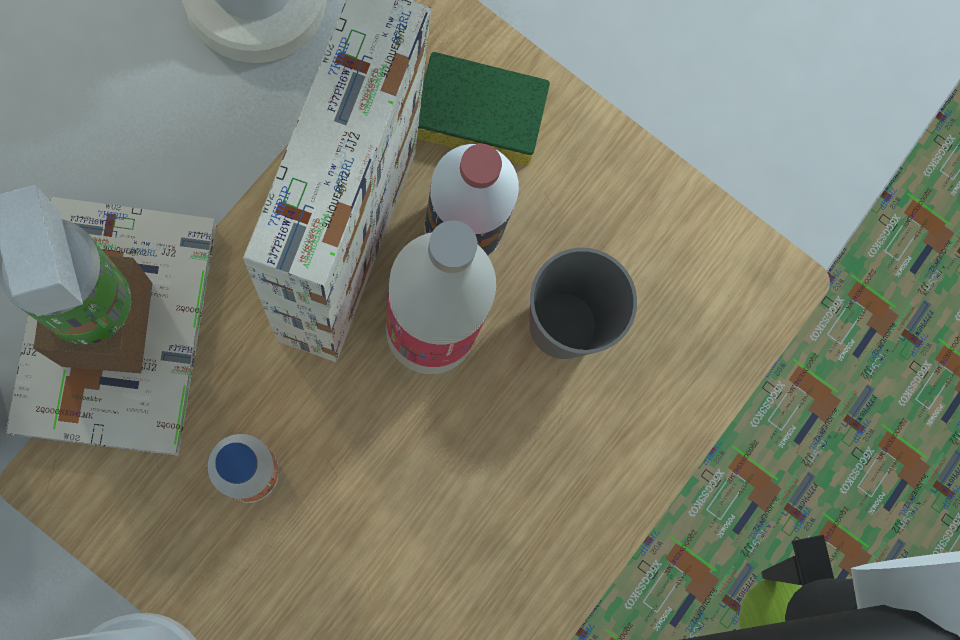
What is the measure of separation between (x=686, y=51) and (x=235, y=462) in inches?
21.57

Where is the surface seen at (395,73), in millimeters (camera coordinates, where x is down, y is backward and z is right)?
(-156, -813, -54)

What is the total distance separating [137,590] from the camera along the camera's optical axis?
1031 mm

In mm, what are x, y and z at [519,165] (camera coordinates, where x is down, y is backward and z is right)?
(-136, -1125, 35)

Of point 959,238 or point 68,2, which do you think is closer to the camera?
point 68,2

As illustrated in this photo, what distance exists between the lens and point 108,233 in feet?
3.493

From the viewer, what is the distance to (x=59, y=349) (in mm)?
953

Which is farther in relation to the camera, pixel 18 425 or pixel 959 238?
pixel 959 238

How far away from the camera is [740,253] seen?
1127mm

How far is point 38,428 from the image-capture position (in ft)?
3.381

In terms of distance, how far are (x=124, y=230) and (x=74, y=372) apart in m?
0.124

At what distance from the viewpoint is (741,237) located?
113.0 cm

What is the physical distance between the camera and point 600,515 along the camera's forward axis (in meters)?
1.074

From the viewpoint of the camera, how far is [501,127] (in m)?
1.092

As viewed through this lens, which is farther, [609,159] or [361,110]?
[609,159]

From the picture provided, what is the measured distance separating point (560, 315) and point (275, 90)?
31.7 cm

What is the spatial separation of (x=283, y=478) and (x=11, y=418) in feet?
0.729
